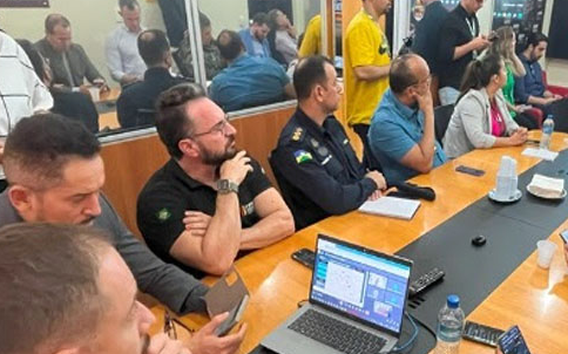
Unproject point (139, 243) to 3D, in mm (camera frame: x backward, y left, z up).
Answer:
(-1787, 475, -237)

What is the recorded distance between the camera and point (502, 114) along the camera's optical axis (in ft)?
11.1

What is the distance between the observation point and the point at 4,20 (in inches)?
113

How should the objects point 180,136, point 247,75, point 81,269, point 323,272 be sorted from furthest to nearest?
point 247,75, point 180,136, point 323,272, point 81,269

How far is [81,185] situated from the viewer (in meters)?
1.50

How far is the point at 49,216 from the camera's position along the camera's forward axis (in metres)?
1.49

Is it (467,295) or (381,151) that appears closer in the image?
(467,295)

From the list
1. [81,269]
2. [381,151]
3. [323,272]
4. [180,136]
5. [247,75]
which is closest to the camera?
[81,269]

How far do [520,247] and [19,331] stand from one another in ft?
5.73

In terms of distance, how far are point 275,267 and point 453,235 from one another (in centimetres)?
79

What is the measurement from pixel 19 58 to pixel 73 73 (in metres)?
0.73

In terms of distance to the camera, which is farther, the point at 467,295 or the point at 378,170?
the point at 378,170

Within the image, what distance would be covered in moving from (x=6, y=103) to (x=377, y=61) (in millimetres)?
2322

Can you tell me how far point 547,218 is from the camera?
211 centimetres

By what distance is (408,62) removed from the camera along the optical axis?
8.89 ft

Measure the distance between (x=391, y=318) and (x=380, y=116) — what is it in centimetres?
167

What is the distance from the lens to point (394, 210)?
2.20m

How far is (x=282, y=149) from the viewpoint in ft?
7.82

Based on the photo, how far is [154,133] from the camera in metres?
3.35

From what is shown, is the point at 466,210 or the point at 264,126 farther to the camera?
the point at 264,126

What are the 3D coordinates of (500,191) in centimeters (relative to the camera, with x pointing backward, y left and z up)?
(-228, -111, -7)

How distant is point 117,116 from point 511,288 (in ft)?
8.49

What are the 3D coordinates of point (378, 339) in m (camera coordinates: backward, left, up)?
(-1.31, -0.27, -0.47)
